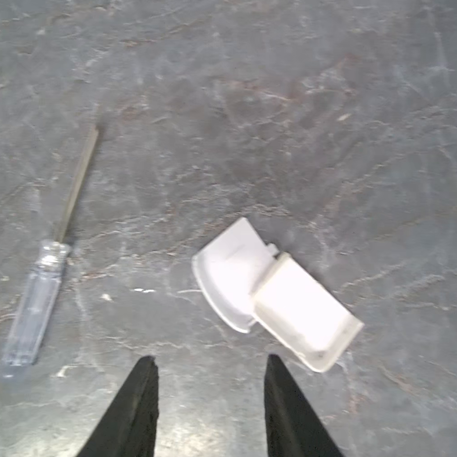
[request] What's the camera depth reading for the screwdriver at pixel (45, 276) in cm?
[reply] ~18.1 centimetres
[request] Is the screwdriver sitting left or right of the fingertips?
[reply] left
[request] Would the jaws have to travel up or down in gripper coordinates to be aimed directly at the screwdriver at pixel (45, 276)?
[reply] down
